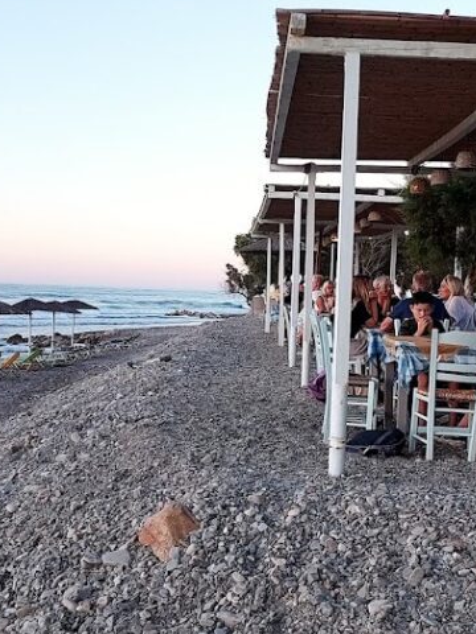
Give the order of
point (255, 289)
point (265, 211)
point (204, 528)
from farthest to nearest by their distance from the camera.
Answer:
point (255, 289), point (265, 211), point (204, 528)

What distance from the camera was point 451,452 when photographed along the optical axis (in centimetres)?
575

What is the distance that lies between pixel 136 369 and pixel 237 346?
459 centimetres

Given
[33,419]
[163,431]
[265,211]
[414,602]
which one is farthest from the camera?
[265,211]

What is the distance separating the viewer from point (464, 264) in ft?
56.4

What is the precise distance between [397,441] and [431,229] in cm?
1180

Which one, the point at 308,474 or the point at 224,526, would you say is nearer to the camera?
the point at 224,526

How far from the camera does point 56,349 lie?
30150 mm

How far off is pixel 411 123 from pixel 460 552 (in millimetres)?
4928

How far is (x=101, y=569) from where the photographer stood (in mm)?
4013

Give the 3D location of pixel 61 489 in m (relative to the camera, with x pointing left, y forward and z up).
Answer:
(0.97, 5.00, -0.96)

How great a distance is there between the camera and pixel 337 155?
9519 mm

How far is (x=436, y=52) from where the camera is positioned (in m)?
4.99

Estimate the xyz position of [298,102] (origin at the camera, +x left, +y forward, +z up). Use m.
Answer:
(-0.46, 6.75, 1.61)

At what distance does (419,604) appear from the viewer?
135 inches

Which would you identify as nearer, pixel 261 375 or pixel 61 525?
pixel 61 525

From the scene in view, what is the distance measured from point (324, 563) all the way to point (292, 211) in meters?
12.5

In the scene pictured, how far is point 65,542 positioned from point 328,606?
1465 millimetres

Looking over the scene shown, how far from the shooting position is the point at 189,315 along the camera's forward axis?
7384cm

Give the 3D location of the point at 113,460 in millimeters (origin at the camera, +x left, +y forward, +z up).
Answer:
(750, 5450, -870)

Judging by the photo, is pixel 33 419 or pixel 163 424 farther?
pixel 33 419

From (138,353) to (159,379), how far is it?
1563 centimetres

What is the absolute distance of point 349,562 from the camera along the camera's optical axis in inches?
148
